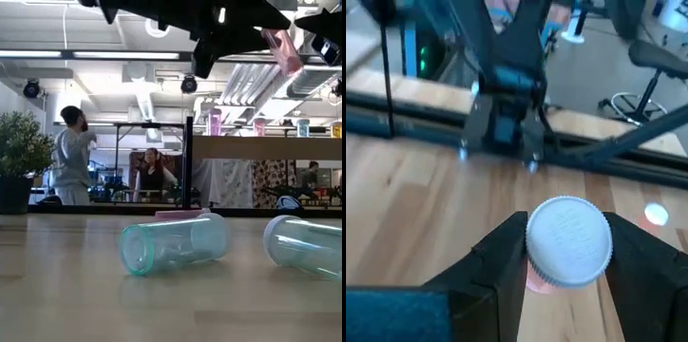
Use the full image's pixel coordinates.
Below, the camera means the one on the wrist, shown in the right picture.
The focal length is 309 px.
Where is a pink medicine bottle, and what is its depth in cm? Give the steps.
Location: (568, 243)
Endpoints: (569, 196), (569, 287)
Size in pixels = 287 - 196 = 91 px
Actual size ≈ 2.6 cm
Distance = focal length · actual size / size in pixels = 309 · 2.6 / 91 = 8.8 cm
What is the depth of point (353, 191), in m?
0.373
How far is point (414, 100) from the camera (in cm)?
53.8
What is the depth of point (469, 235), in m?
0.363
